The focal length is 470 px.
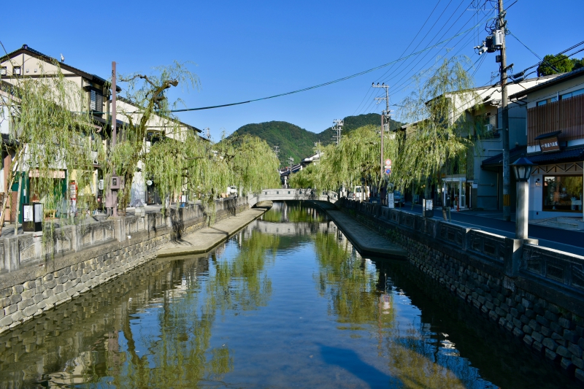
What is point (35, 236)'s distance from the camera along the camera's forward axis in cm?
1289

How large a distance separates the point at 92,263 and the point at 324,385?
11.0 metres

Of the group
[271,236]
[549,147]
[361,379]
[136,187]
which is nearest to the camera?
[361,379]

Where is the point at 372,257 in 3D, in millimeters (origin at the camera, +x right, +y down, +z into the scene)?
(4350, 3386, 25172)

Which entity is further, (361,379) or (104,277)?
(104,277)

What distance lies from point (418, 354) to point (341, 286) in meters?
7.30

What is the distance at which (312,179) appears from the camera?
6906 cm

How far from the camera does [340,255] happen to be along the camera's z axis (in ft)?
86.9

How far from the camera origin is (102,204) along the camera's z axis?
3130cm

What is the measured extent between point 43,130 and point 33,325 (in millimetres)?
5198

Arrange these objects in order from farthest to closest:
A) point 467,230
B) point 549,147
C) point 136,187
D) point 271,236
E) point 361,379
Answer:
point 136,187, point 271,236, point 549,147, point 467,230, point 361,379

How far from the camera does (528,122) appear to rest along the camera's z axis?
28219 millimetres

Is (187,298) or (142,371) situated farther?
(187,298)

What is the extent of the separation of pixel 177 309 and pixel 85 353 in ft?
13.4

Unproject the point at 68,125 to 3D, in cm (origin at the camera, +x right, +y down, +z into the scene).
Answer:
(-666, -207, 1395)

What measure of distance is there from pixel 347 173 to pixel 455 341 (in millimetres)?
30302

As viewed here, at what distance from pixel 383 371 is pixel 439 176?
15.8 metres

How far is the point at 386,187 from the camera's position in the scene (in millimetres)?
36594

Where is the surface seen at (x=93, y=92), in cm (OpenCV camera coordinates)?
(-1517, -779, 3559)

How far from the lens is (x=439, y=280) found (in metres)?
18.7

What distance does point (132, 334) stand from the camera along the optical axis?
40.2 feet

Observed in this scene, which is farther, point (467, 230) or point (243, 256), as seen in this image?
point (243, 256)

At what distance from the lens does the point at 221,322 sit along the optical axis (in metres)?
13.3
